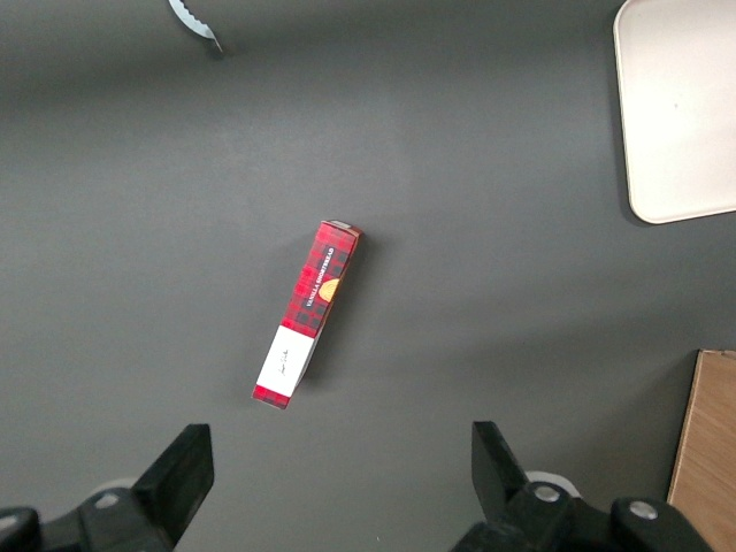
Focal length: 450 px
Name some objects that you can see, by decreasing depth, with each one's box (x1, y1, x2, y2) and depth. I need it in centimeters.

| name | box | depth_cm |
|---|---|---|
| brown wooden box | [668, 351, 736, 552] | 53.5 |
| white plastic tray | [614, 0, 736, 223] | 51.4 |
| white serrated object | [169, 0, 222, 52] | 51.0 |
| red and white box | [253, 221, 362, 409] | 48.7 |

